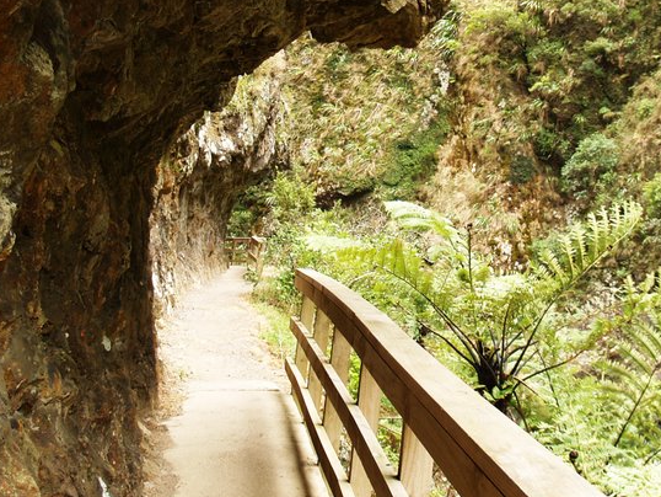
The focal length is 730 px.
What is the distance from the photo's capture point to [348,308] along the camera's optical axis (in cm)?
315

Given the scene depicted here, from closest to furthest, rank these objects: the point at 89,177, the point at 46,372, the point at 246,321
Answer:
the point at 46,372 < the point at 89,177 < the point at 246,321

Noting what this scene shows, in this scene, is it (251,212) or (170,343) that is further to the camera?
(251,212)

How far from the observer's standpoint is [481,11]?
65.4 feet

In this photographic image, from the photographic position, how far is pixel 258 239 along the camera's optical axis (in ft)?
57.1

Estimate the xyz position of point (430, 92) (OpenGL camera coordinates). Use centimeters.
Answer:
(313, 486, -2223)

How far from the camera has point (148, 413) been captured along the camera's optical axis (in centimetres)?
432

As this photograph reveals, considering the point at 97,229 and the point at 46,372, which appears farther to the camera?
the point at 97,229

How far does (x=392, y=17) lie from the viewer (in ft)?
15.3

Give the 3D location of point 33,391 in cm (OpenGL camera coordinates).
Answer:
(-89, -43, -226)

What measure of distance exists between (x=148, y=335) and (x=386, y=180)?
17968 millimetres

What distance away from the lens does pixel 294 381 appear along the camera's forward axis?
492 cm

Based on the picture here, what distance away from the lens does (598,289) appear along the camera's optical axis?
16508mm

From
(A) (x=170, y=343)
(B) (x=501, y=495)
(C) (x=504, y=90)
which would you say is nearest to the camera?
(B) (x=501, y=495)

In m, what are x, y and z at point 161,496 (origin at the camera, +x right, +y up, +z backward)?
(-0.81, -1.19, -3.66)

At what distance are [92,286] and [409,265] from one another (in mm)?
1782

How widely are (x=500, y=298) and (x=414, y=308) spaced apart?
26.1 inches

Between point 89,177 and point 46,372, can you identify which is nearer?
point 46,372

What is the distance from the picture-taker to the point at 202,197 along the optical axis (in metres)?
14.2

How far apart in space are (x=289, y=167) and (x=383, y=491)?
20.4 meters

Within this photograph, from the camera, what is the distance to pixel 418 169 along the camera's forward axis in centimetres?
2169

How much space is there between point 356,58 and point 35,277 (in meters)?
23.0

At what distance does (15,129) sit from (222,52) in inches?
92.7
